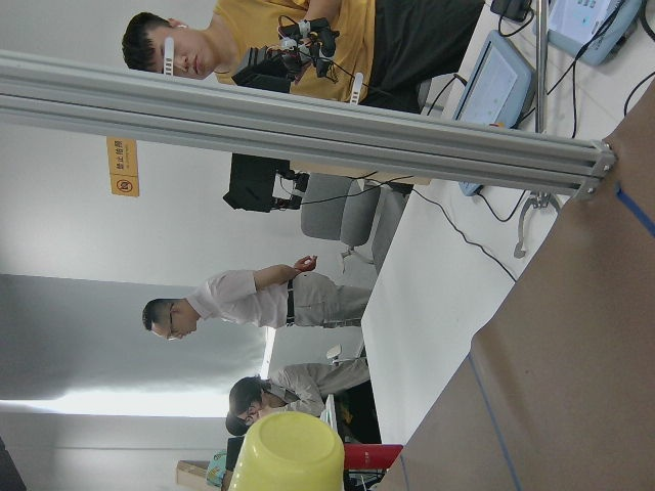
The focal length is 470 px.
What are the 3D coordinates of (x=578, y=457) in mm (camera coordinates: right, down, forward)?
(298, 255, 562)

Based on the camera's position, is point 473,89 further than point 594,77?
Yes

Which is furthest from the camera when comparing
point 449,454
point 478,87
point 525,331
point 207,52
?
point 207,52

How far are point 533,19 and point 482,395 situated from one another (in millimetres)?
700

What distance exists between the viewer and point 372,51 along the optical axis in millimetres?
1491

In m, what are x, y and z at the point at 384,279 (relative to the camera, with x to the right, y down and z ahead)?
(0.191, 0.123, 1.623)

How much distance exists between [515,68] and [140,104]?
72.2 cm

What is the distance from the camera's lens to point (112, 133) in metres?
0.46

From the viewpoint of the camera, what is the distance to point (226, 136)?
48.1 centimetres

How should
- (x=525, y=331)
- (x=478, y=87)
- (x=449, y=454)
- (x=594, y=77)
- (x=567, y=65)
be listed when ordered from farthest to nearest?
1. (x=478, y=87)
2. (x=449, y=454)
3. (x=567, y=65)
4. (x=594, y=77)
5. (x=525, y=331)

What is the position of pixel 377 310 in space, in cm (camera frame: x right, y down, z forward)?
(17.1, 23.5, 166.9)

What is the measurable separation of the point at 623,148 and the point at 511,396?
14.92 inches

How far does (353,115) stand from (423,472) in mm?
796

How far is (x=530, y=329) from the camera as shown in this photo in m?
0.67

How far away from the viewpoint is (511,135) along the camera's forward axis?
51.7 cm

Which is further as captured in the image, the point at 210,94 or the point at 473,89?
the point at 473,89

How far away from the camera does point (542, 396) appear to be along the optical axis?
0.63m

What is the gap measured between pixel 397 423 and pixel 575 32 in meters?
1.10

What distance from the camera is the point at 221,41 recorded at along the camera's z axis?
4.782ft

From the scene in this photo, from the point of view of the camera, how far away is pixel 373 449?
4.304 feet

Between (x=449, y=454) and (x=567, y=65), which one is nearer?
(x=567, y=65)

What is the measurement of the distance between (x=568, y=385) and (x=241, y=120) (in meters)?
0.50

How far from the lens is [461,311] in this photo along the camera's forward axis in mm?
1086
